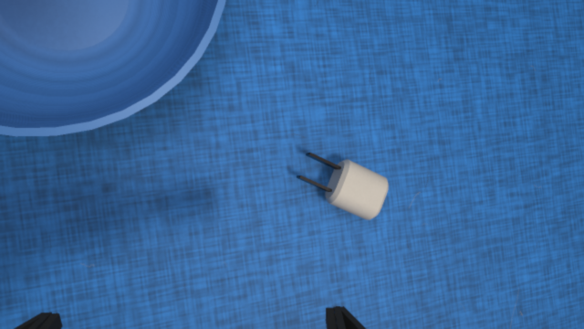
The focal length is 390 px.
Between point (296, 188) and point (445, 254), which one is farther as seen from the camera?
point (445, 254)

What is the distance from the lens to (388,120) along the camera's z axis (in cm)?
22.6

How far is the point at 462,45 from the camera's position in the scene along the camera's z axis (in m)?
0.240

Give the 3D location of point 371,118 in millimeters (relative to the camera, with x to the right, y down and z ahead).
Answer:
(45, -26, 223)

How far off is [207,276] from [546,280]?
0.212m

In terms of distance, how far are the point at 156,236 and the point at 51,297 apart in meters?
0.052

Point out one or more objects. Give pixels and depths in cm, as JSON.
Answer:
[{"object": "plug", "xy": [352, 187], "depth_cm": 20.0}]

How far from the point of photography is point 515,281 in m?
0.246

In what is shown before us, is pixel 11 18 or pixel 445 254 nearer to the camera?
pixel 11 18

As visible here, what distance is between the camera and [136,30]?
0.187 meters

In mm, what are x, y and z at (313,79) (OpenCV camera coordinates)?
(12, -46, 215)

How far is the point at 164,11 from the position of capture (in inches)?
7.35

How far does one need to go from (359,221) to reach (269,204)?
52 millimetres

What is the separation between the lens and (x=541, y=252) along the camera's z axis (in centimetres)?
25.2

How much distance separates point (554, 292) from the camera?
25.3cm

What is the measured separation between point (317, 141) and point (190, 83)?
0.072 m

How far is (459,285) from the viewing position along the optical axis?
0.235 meters
